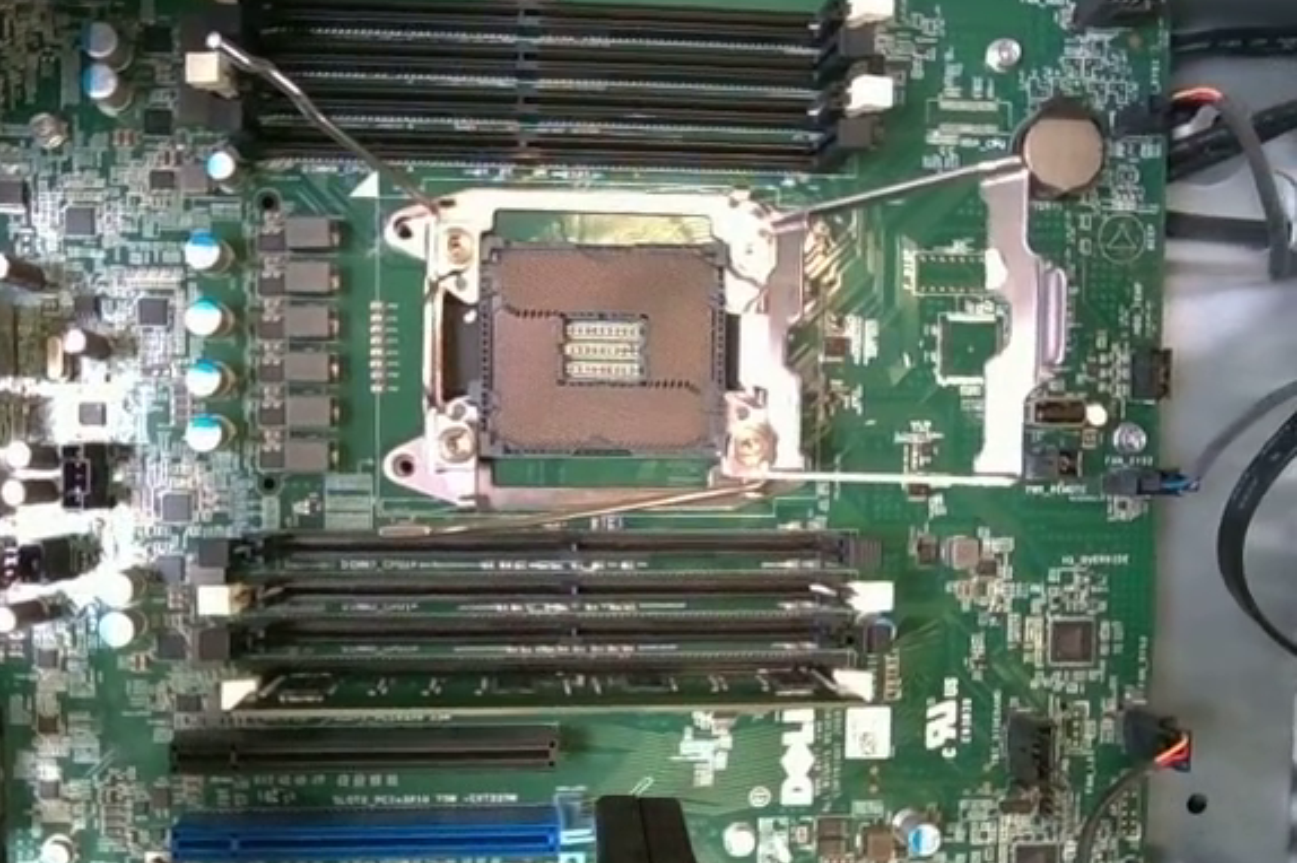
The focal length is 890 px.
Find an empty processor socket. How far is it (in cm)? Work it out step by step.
Pixel: (584, 340)
Edges: (486, 350), (724, 350)
Size in pixels = 724 − 486 = 238 px
True size ≈ 5.7 cm
Depth = focal length × true size ÷ size in pixels = 890 × 5.7 ÷ 238 = 21.3 cm
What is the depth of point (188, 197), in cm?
20.9
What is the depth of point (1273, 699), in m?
0.243
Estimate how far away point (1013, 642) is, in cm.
22.6
